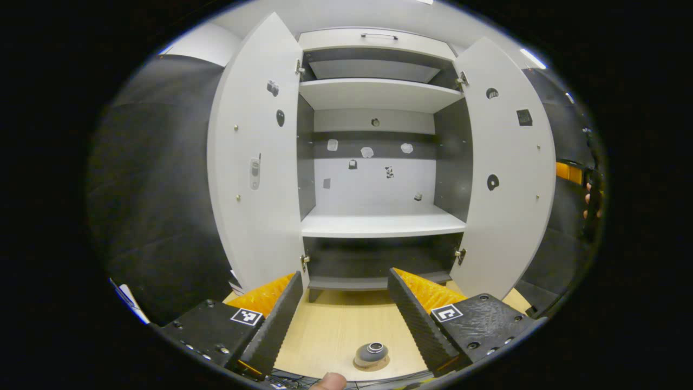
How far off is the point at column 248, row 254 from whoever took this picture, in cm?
That's 19.5 centimetres.

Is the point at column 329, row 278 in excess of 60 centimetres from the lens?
no

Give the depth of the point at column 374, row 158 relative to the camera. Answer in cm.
It's 62.5 centimetres away.

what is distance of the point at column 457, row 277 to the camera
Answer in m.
0.367 metres.

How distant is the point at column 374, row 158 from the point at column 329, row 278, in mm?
Close to 492 millimetres.

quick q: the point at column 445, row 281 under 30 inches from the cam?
yes

